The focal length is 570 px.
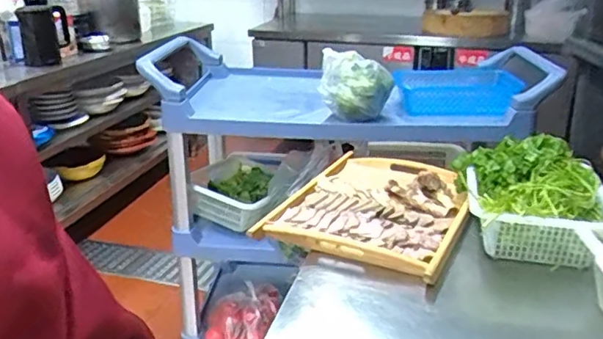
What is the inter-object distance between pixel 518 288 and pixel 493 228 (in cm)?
9.4

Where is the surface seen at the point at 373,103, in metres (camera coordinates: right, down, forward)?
(0.174, -0.159, 1.383)

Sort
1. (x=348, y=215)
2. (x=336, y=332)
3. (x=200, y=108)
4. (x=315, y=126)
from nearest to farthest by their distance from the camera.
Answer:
1. (x=336, y=332)
2. (x=348, y=215)
3. (x=315, y=126)
4. (x=200, y=108)

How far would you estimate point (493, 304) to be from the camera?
810 millimetres

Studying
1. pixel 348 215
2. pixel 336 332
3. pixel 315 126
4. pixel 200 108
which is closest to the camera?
pixel 336 332

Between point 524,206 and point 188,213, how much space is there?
0.93 metres

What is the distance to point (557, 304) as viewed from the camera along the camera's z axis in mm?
796

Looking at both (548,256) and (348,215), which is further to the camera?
(348,215)

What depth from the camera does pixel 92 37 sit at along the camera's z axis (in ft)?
8.71

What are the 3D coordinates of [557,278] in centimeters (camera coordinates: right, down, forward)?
(36.3, 15.4, 80.8)

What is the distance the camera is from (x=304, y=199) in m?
1.04

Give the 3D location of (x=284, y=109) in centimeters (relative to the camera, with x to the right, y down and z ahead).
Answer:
(-4.5, -16.4, 156.9)

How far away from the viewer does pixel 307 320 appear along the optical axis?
738 mm

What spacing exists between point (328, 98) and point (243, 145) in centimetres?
55.5

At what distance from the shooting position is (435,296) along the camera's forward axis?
74.9cm

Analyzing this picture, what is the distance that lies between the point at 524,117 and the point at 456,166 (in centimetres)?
28.3

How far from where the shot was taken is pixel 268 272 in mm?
1725

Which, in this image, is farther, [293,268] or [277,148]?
[277,148]

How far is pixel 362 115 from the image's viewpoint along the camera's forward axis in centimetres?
136.7

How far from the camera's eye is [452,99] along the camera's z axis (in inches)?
57.53

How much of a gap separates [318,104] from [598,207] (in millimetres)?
781

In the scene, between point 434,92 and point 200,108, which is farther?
point 200,108

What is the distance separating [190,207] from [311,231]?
0.70 metres
